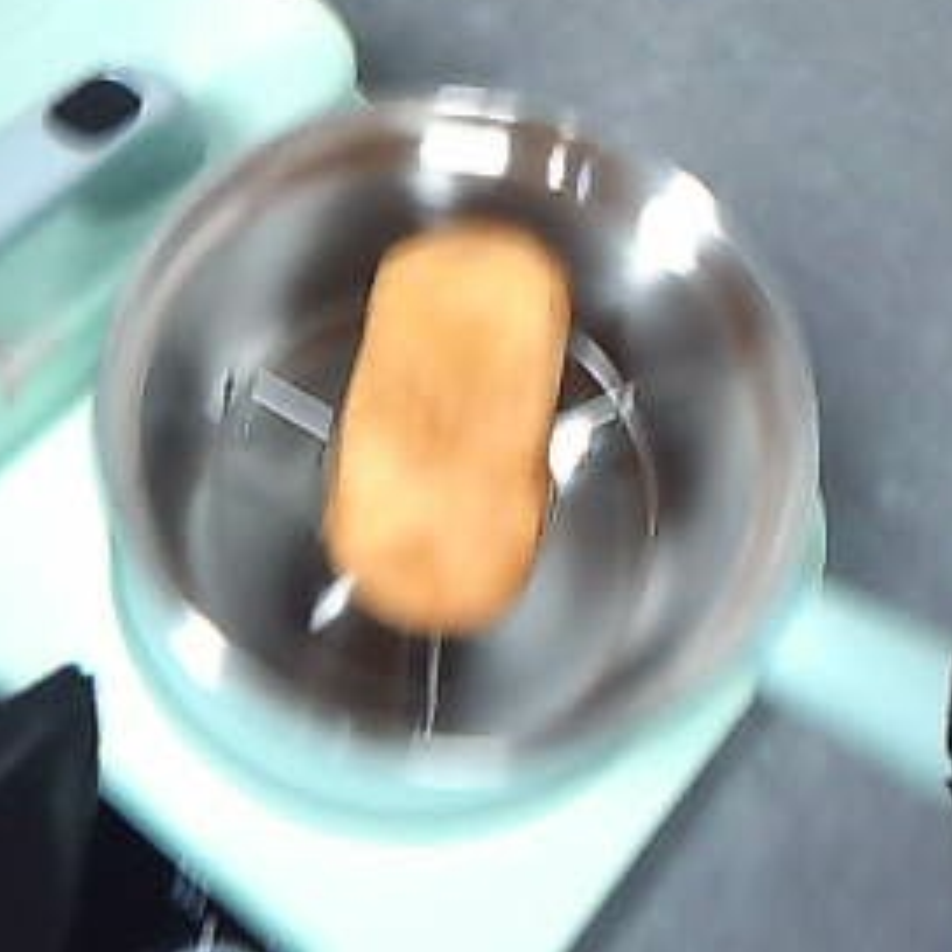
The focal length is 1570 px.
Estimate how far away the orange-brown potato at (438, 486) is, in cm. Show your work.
True size ≈ 9.4 cm
Endpoints: (416, 632), (481, 221)
Apparent size = √((481 - 416)² + (632 - 221)²) = 416 px
Depth = focal length × true size / apparent size = 1570 × 9.4 / 416 = 35.5 cm
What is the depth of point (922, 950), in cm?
44.1
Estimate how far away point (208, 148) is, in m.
0.407
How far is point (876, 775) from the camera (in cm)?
46.0
